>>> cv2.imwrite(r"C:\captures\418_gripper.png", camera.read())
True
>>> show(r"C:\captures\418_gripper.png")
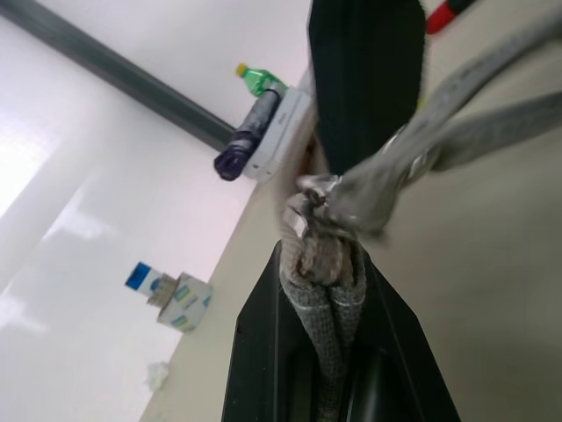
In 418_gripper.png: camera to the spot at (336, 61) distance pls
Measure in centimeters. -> 8.1 centimetres.
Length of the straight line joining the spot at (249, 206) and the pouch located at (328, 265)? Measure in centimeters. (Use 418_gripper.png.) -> 62.7 centimetres.
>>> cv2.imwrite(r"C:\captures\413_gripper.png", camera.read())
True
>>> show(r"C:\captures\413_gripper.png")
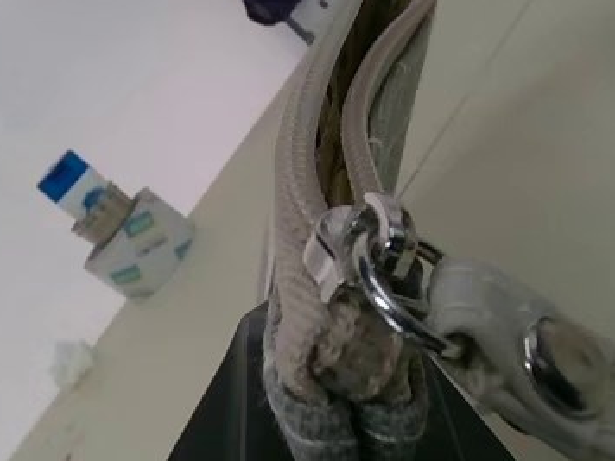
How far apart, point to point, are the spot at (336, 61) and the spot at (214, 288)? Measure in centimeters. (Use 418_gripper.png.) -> 54.7 centimetres.
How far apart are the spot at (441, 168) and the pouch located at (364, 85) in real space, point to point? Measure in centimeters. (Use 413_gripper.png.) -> 22.4 centimetres.
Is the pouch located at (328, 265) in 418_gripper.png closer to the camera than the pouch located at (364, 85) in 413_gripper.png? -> Yes.
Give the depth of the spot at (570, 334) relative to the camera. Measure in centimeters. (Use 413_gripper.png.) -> 6.5 centimetres.
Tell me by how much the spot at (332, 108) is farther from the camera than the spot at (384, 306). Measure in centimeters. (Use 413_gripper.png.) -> 3.3 centimetres.
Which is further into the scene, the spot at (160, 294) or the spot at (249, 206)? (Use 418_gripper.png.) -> The spot at (249, 206).
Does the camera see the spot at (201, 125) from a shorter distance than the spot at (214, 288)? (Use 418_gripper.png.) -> No.
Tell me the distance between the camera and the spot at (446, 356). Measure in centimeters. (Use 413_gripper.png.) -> 6.3 centimetres.
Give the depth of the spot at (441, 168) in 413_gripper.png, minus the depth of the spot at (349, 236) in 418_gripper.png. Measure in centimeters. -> 25.0 centimetres.
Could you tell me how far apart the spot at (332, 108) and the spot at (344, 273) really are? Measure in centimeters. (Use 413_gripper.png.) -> 3.7 centimetres.
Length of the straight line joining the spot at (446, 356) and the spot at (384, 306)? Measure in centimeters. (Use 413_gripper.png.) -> 0.9 centimetres.
